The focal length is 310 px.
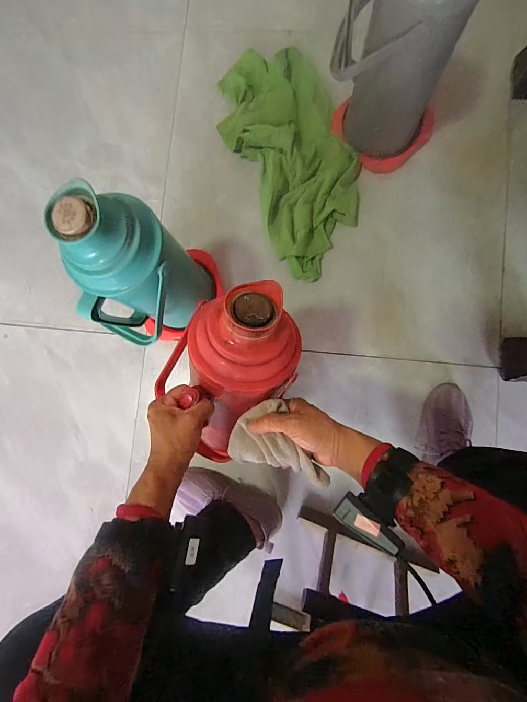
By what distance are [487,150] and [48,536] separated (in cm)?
139.8

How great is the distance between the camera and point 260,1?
2.748 ft

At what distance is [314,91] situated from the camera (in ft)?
2.527

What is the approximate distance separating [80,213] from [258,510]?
0.607 m

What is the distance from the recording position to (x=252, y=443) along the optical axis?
1.241 ft

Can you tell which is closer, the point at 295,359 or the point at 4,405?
the point at 295,359

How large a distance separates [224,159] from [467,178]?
580mm

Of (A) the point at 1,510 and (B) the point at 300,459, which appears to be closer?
(B) the point at 300,459

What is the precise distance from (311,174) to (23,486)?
40.64 inches

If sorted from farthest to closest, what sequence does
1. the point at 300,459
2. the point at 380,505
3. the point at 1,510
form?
the point at 1,510 > the point at 300,459 > the point at 380,505

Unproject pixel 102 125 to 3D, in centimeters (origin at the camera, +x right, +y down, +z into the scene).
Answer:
(-42.4, -59.7, 82.4)

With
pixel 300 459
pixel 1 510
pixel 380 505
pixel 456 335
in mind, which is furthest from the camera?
pixel 1 510

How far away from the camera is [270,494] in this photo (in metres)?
0.699

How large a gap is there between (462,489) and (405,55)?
0.664 m

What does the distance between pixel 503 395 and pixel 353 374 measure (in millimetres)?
329

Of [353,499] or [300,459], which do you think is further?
[300,459]

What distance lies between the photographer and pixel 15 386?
2.622ft

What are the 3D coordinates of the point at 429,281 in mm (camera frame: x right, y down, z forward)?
(380, -160, 716)

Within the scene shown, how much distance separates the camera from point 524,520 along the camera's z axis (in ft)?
0.843

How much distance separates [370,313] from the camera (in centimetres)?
71.3

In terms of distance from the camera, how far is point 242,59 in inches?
30.99

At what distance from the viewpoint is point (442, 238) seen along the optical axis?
716 millimetres

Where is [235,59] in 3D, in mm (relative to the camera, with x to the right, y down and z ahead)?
(-74, -771, 825)
